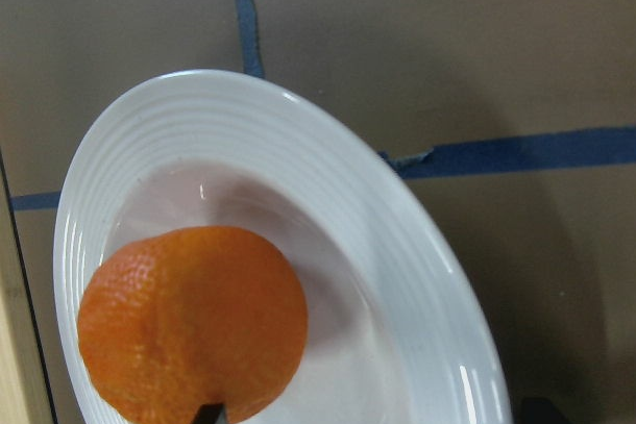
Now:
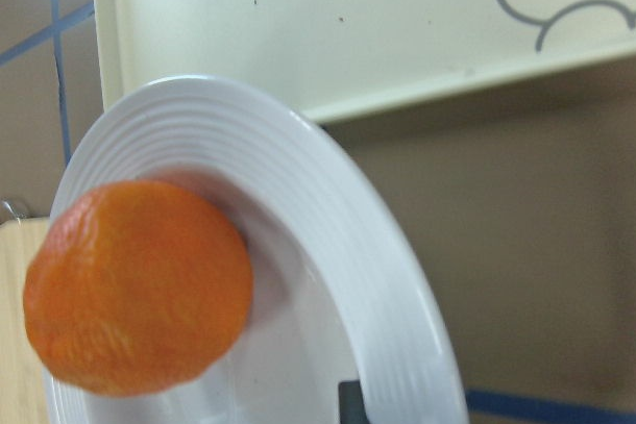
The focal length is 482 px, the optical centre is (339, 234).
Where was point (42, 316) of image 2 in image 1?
moved
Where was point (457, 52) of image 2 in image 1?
out of view
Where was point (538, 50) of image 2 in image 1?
out of view
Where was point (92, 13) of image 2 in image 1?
out of view
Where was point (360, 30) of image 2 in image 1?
out of view
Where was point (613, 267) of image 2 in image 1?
out of view
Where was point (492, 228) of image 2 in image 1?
out of view
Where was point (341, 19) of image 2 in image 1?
out of view
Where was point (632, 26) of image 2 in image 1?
out of view
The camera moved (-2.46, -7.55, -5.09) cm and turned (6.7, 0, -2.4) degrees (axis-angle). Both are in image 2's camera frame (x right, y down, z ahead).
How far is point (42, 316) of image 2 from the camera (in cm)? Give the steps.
In image 1: it moved, so can't triangulate
Estimated depth ≈ 14.5 cm
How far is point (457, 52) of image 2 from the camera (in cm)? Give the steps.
In image 1: out of view, so can't triangulate
Estimated depth ≈ 19.5 cm
